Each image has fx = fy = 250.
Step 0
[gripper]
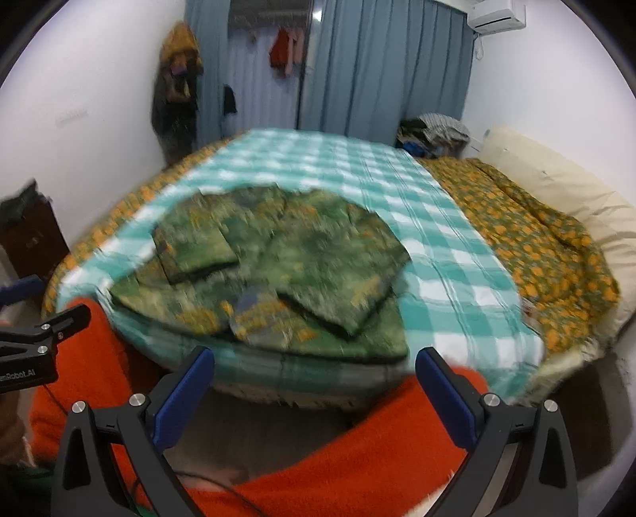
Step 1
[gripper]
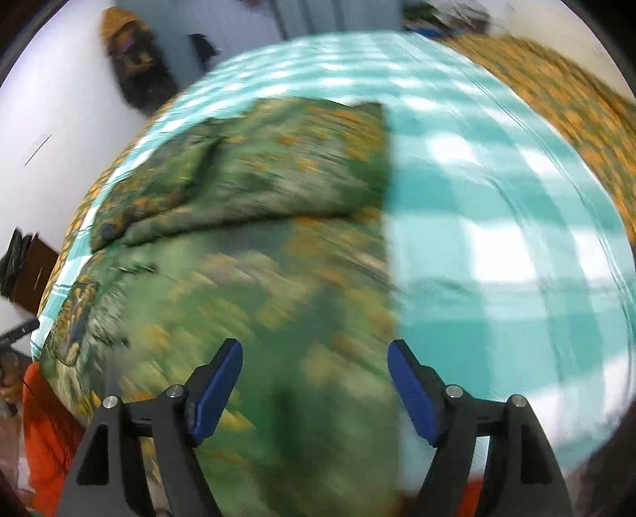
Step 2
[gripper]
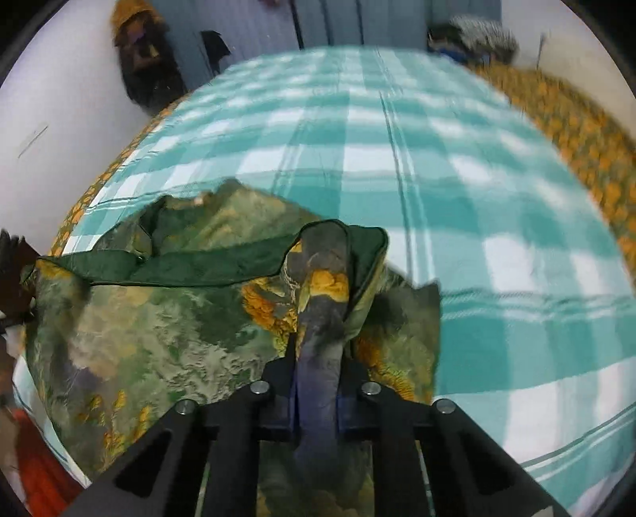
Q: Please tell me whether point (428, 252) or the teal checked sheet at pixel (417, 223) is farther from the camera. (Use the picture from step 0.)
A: The teal checked sheet at pixel (417, 223) sits farther back.
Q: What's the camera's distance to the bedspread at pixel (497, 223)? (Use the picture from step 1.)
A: It's about 207 mm away.
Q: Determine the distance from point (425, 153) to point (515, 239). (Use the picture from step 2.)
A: Straight line: 182 mm.
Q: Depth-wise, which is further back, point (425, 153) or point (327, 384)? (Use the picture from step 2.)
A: It's point (425, 153).
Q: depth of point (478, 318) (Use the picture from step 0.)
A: That's 460 mm.
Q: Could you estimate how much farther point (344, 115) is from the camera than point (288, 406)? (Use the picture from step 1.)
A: The gap is 122 mm.
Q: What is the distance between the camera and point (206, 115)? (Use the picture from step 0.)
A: About 2134 mm from the camera.
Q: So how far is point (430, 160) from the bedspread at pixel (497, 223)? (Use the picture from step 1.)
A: That's roughly 121 mm.
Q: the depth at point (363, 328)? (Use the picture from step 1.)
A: 158 mm from the camera.
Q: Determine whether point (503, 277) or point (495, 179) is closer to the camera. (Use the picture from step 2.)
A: The nearer one is point (503, 277).
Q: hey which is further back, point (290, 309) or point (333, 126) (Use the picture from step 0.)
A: Point (333, 126) is more distant.
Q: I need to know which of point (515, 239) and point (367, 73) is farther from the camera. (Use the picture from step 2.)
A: Point (367, 73), it's more distant.
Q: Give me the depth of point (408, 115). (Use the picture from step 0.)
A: I'd say 2114 mm.
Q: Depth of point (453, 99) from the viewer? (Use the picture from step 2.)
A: About 433 mm.
